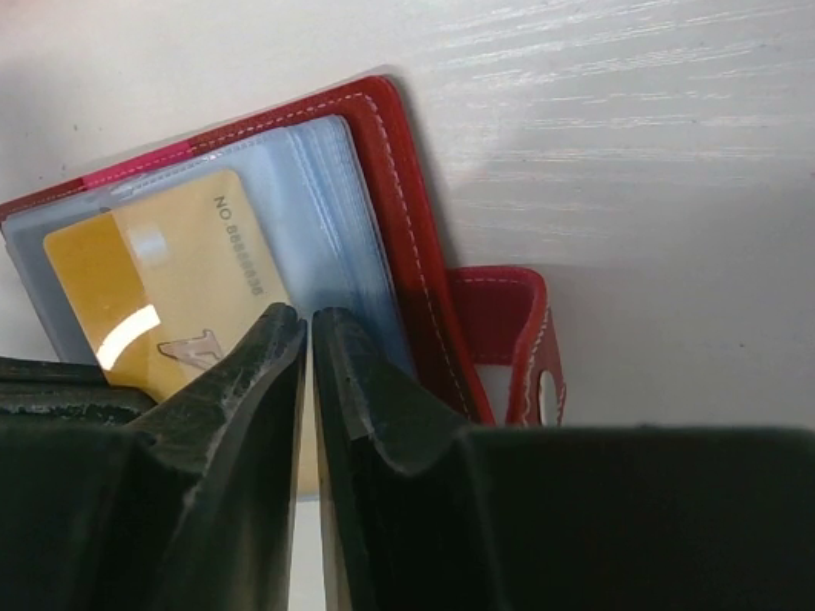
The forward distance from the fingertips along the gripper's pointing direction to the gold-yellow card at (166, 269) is 0.018 m.
